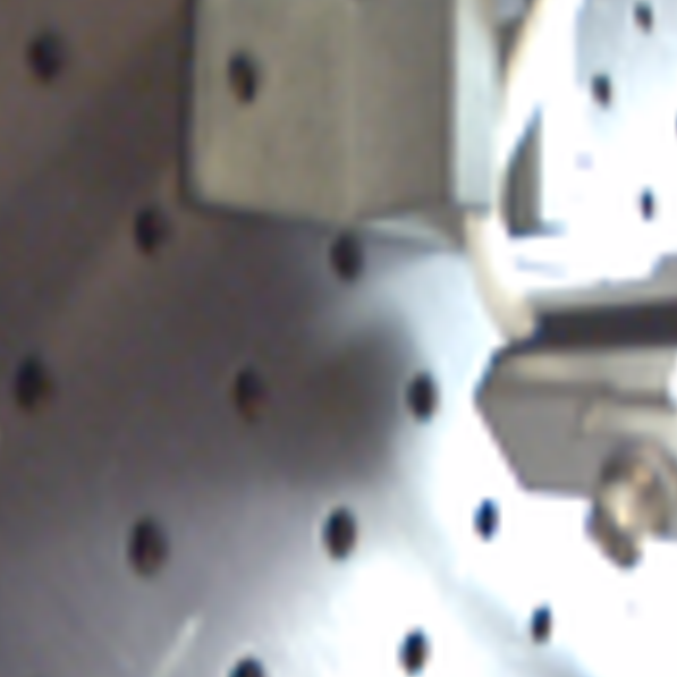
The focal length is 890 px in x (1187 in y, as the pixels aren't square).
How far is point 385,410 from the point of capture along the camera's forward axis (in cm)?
15.2

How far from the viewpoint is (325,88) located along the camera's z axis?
0.142m

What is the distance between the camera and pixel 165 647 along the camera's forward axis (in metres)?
0.128

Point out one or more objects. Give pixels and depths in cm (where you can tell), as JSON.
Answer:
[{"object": "cord", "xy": [545, 29]}, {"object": "bracket", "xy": [334, 71], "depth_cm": 14.3}]

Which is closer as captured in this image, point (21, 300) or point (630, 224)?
point (21, 300)

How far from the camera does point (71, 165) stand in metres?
0.120

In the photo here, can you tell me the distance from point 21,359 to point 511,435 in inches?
2.80

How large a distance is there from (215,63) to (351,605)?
0.230ft

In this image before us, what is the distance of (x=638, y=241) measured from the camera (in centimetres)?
19.8

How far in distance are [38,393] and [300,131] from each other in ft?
0.165

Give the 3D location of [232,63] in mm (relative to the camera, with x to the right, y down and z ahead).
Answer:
(-17, -33, 137)

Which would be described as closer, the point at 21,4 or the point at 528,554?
the point at 21,4

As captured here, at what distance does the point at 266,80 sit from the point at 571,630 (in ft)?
0.356

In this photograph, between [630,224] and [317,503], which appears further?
[630,224]

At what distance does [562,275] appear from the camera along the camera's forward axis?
7.09 inches

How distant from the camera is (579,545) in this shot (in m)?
0.183

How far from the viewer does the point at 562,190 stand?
0.452ft

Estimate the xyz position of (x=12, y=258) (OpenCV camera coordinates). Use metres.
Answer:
(-0.044, -0.008, 0.115)
